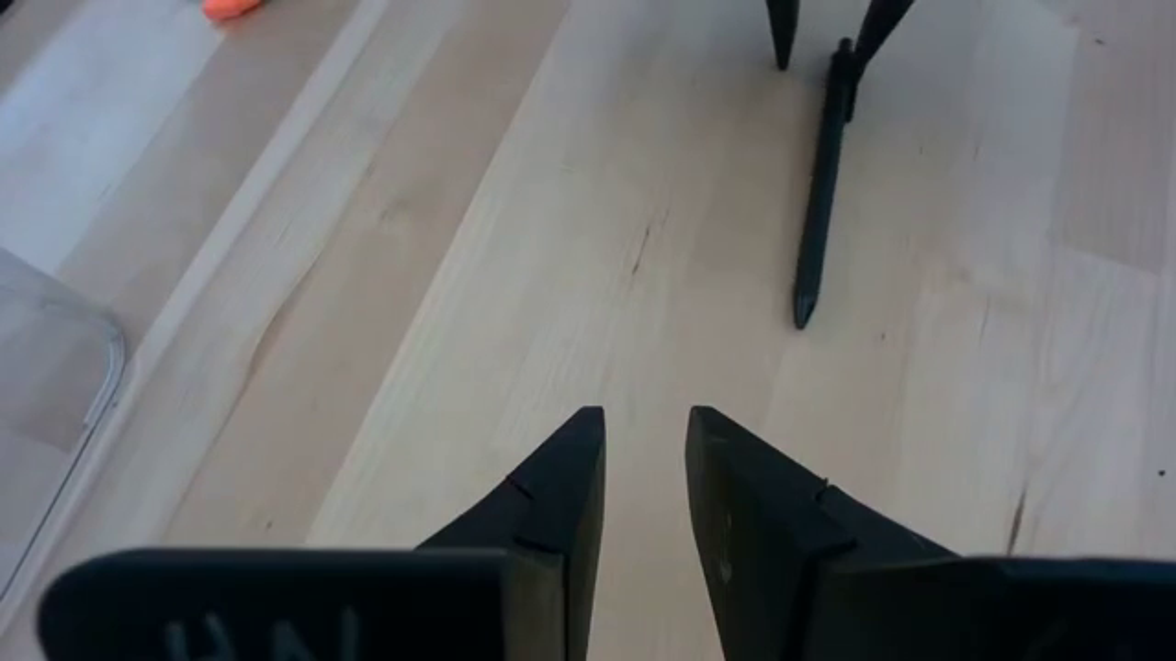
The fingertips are 11.3 cm off the tabletop.
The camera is 22.2 cm above the tabletop.
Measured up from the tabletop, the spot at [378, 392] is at 0.0 cm.
